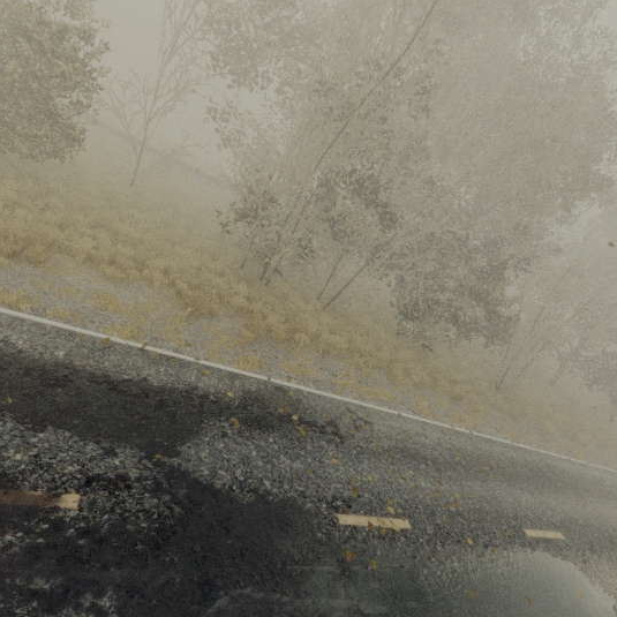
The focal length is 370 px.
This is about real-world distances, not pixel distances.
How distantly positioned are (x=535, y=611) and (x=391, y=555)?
2829 millimetres

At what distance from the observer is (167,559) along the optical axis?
12.9ft

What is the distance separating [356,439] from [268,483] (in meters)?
2.80

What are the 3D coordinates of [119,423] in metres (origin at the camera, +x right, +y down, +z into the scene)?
(-2.65, 1.65, 5.29)

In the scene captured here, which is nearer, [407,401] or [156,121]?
[407,401]

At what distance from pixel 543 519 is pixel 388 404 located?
466 cm

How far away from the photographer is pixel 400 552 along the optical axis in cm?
542

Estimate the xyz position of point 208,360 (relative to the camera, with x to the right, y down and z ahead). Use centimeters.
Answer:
(-213, 115, 801)

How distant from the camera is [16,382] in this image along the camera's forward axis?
518cm

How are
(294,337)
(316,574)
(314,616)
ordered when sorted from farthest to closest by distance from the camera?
(294,337)
(316,574)
(314,616)

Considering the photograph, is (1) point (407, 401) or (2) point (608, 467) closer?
(1) point (407, 401)

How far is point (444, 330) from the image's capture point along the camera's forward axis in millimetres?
15354

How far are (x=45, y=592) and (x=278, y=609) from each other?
2265 mm

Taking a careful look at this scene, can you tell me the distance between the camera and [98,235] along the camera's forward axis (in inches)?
436

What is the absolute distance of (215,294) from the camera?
36.3ft

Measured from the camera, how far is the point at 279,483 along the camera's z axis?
5.60 metres

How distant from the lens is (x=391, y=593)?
4730 millimetres

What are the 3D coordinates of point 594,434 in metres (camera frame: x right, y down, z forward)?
(16.10, 7.10, 19.34)

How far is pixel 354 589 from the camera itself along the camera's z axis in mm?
4544

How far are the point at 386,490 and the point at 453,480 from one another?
2403 mm

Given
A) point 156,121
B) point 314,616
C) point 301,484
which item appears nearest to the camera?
point 314,616

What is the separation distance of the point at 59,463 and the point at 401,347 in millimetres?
14212

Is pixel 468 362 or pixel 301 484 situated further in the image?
pixel 468 362
